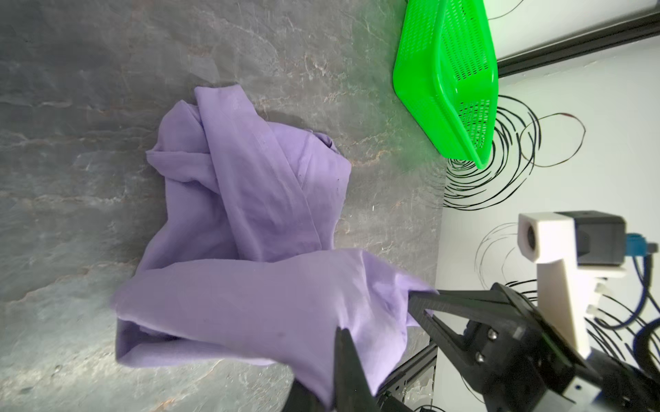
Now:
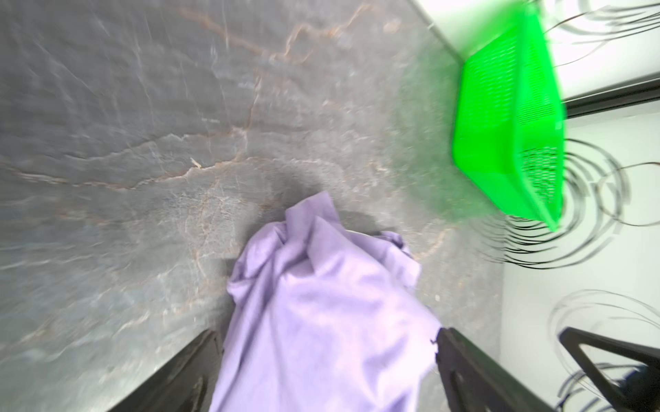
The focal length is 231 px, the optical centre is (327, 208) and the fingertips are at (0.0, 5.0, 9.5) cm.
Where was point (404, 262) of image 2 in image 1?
[334, 158]
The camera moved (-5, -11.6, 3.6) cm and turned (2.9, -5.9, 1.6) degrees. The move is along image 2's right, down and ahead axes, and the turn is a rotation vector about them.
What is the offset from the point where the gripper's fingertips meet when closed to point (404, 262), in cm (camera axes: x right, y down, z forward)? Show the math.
In image 1: (334, 158)
Lens distortion: small
With the camera's turn undone = (334, 158) rotated by (-2.9, 5.9, -1.6) degrees = (357, 169)
Shift in y = 169 - 262 = -93 px
Pixels from centre = 169 - 208 = -39 px
Depth = (focal length · move down - pixels from centre · move ahead) / shift = (231 · (-11.6) - (-39) · 3.6) / (-93) = (-2679.6 - (-140.4)) / (-93) = -2539.2 / (-93) = 27.3 cm
Right of the camera ≈ 9.1 cm
Down from the camera ≈ 6.0 cm
From the fingertips = (right, down, depth) - fingertips = (9.1, 6.0, 27.3) - (0.0, 5.0, 9.5) = (9.1, 1.0, 17.8) cm
Would the fingertips close on that exact spot? no
